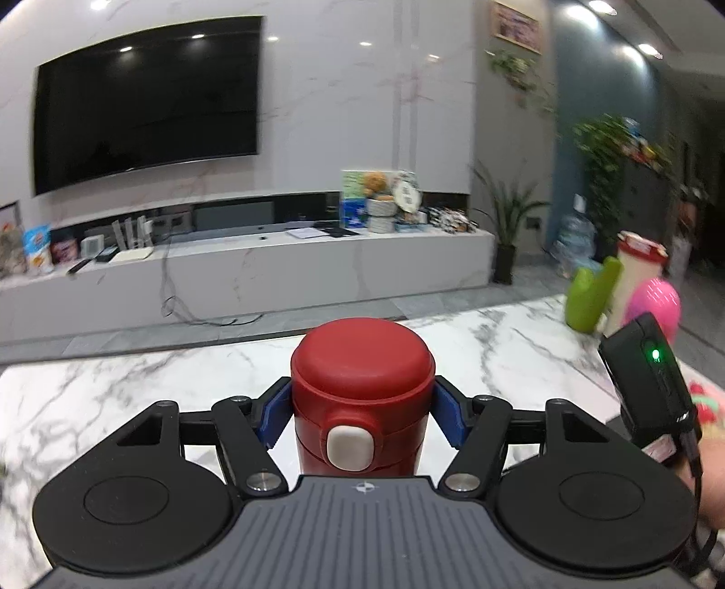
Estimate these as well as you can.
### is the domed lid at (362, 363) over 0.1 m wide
no

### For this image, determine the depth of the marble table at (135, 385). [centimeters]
35.7 cm

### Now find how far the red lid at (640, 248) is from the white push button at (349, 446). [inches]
20.5 in

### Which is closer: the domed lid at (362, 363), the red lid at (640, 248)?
the domed lid

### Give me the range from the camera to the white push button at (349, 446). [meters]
0.108 m

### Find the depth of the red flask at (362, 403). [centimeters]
11.0 cm

